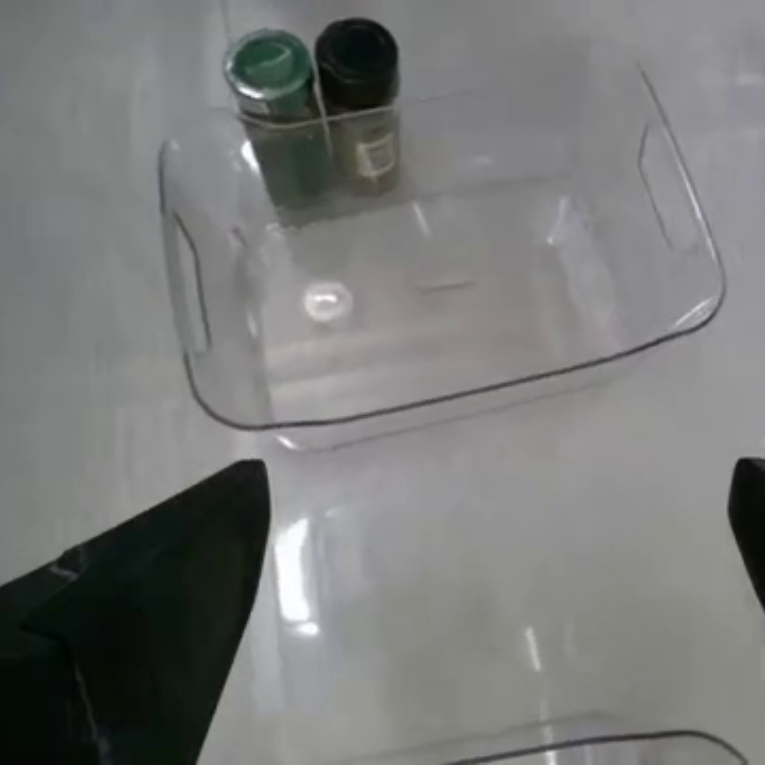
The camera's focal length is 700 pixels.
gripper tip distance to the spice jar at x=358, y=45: 13 in
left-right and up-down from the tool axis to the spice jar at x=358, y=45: left 2 in; up 4 in
